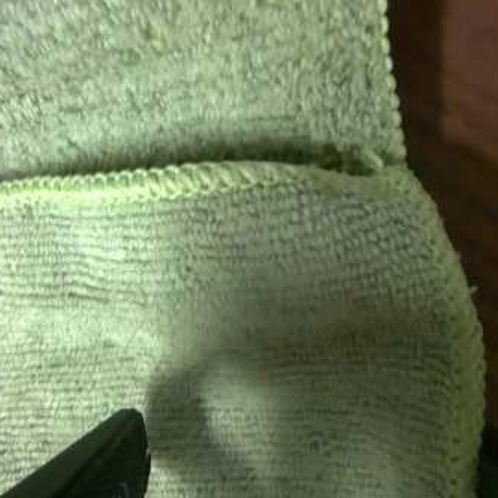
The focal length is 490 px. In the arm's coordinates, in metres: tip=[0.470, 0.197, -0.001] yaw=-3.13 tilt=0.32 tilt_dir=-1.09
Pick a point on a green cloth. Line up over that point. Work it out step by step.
Green cloth: at (229, 293)
Spot straight below the gripper: (286, 445)
Offset right in the picture ≈ -0.010 m
Offset up in the picture ≈ 0.030 m
Picture right, in the arm's axes = (cos(yaw), sin(yaw)) = (cos(-3.13), sin(-3.13)) = (-1.000, -0.012)
Picture up, in the arm's axes = (-sin(yaw), cos(yaw)) = (0.012, -1.000)
Move = offset right × picture right + offset up × picture up = -0.010 × (-1.000, -0.012) + 0.030 × (0.012, -1.000) = (0.010, -0.030) m
Goal = tip + move = (0.470, 0.197) + (0.010, -0.030) = (0.480, 0.167) m
Distance to move = √(0.010² + (-0.030)²) = 0.032 m
Lined up to begin with (within 0.02 m)? 0.032 ≥ 0.02, so no
